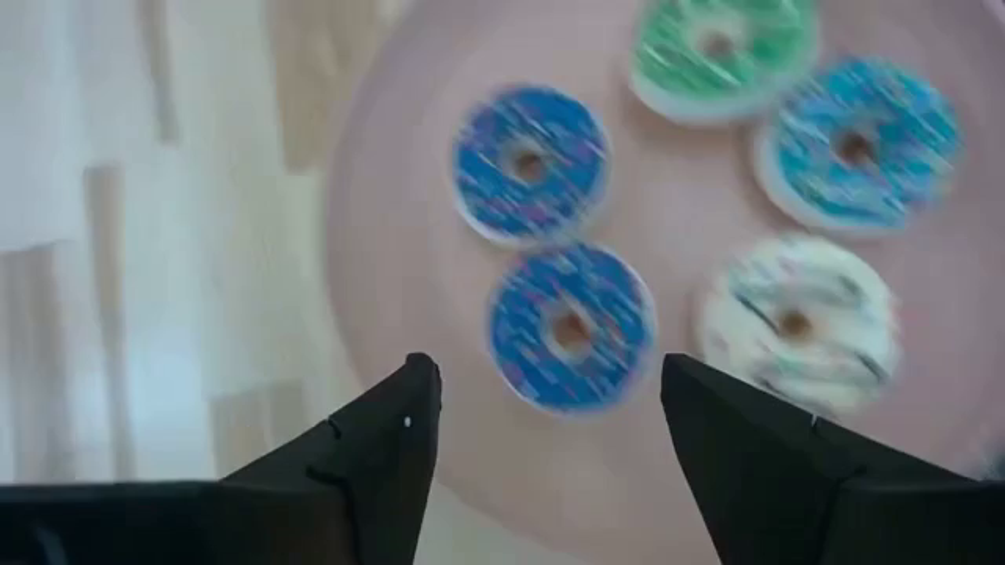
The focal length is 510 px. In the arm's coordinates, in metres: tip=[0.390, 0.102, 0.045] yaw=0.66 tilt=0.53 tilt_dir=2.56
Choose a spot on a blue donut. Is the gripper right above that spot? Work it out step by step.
Blue donut: at (572, 327)
Where the gripper would land: (567, 368)
Gap right in the image ≈ 0.002 m
Gap up in the image ≈ 0.012 m
Image right, in the arm's axes = (cos(yaw), sin(yaw)) = (cos(0.66), sin(0.66)) = (0.790, 0.613)
Image up, in the arm's axes = (-sin(yaw), cos(yaw)) = (-0.613, 0.790)
Move = gap right * image right + gap up * image up = 0.002 * (0.790, 0.613) + 0.012 * (-0.613, 0.790) = (-0.006, 0.011) m
Goal = tip + move = (0.390, 0.102) + (-0.006, 0.011) = (0.384, 0.113) m
Length of the move = sqrt((-0.006)^2 + 0.011^2) = 0.013 m
Lined up (within 0.02 m)? 0.013 < 0.02, so yes
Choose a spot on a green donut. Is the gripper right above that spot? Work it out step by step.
Green donut: at (723, 54)
Where the gripper would land: (567, 368)
Gap right in the image ≈ 0.042 m
Gap up in the image ≈ 0.082 m
Image right, in the arm's axes = (cos(yaw), sin(yaw)) = (cos(0.66), sin(0.66)) = (0.790, 0.613)
Image up, in the arm's axes = (-sin(yaw), cos(yaw)) = (-0.613, 0.790)
Move = gap right * image right + gap up * image up = 0.042 * (0.790, 0.613) + 0.082 * (-0.613, 0.790) = (-0.017, 0.091) m
Goal = tip + move = (0.390, 0.102) + (-0.017, 0.091) = (0.373, 0.193) m
Length of the move = sqrt((-0.017)^2 + 0.091^2) = 0.093 m
Lined up (within 0.02 m)? 0.093 >= 0.02, so no
